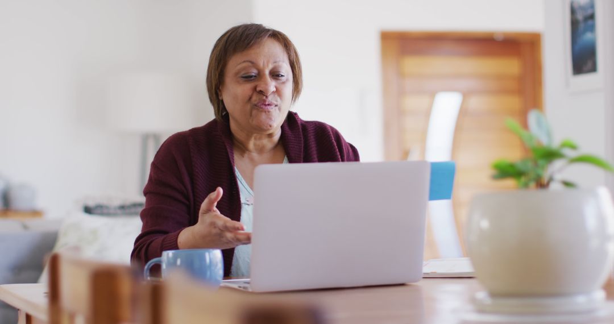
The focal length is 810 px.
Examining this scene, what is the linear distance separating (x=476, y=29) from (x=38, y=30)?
9.27ft

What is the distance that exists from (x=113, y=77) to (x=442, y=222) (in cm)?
227

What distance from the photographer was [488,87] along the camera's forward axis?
5.36 m

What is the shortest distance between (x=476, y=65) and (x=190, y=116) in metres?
1.91

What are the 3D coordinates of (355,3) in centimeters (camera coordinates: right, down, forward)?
(29, -97, 498)

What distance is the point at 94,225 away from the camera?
10.2 ft

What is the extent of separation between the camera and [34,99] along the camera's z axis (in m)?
5.26

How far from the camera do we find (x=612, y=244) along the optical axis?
0.96m

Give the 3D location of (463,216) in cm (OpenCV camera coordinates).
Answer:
(101, 35, 528)

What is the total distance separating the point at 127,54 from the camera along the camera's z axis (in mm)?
5543

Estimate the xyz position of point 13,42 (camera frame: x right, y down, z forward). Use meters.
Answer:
(-1.88, -0.77, 5.21)

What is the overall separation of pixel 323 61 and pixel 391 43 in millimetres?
521

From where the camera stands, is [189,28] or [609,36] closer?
[609,36]

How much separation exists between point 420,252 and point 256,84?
2.65 feet

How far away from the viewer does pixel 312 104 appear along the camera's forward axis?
484cm

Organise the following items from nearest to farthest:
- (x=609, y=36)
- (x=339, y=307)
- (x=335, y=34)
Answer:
1. (x=339, y=307)
2. (x=609, y=36)
3. (x=335, y=34)

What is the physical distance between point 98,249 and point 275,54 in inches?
52.3

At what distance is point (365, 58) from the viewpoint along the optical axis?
16.3 ft

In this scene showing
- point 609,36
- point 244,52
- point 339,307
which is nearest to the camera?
point 339,307

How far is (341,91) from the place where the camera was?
16.2 feet

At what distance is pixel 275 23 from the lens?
4793 mm

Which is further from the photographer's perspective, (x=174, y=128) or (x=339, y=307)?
(x=174, y=128)

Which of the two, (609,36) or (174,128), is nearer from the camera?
(609,36)
